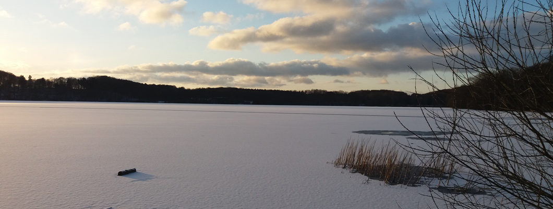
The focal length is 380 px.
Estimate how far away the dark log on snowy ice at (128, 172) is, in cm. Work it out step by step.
Endpoints: (117, 174), (136, 169)
True size: about 32.1 cm
Size in the image = sqrt((136 - 117)^2 + (174 - 169)^2) = 20 px
Depth = focal length * true size / size in the image = 380 * 32.1 / 20 = 609.9 cm
